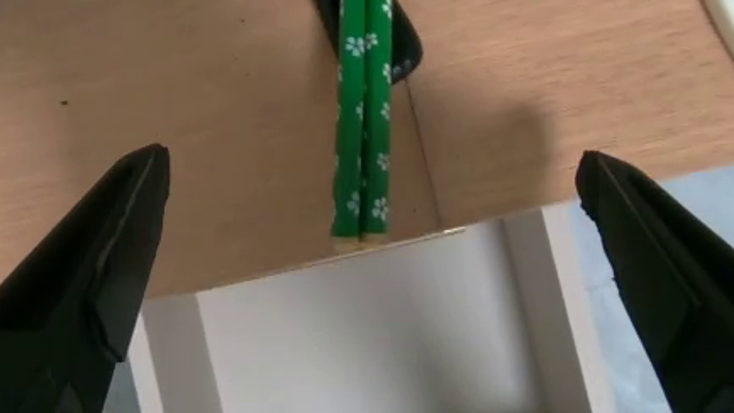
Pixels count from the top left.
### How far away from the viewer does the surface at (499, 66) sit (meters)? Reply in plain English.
Along the camera's viewing axis, the surface at (499, 66) is 0.141 meters out.

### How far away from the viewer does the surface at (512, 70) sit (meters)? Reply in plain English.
Along the camera's viewing axis, the surface at (512, 70) is 0.141 meters out.

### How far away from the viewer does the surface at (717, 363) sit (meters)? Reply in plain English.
Along the camera's viewing axis, the surface at (717, 363) is 0.082 meters out.

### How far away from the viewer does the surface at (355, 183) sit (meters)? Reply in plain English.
Along the camera's viewing axis, the surface at (355, 183) is 0.128 meters out.

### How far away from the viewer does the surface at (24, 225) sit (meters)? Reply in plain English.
Along the camera's viewing axis, the surface at (24, 225) is 0.139 meters out.

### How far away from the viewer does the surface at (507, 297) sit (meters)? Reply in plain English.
Along the camera's viewing axis, the surface at (507, 297) is 0.539 meters out.

